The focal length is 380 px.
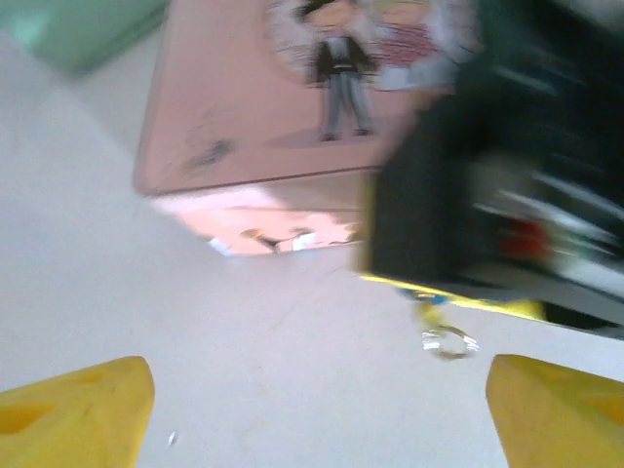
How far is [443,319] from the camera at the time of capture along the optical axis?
210 millimetres

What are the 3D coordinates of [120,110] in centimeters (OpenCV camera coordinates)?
(-16.7, -10.7, 33.1)

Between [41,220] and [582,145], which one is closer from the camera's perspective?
[582,145]

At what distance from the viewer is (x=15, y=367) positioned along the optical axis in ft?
0.840

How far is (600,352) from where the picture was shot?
188 millimetres

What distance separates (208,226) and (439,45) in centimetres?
14.4

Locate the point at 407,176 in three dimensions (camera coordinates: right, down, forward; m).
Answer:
(0.028, -0.017, 0.112)

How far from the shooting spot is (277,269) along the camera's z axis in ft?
0.795

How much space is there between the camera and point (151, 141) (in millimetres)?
191

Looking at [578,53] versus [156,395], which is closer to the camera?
[578,53]

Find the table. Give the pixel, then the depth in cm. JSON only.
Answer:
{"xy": [245, 341], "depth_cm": 22.8}

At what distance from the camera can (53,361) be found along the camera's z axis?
0.824 feet

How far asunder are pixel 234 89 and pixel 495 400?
172mm

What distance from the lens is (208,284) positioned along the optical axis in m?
0.249

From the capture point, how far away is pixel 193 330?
238 mm

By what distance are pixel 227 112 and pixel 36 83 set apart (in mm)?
309

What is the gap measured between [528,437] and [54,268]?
1.022ft
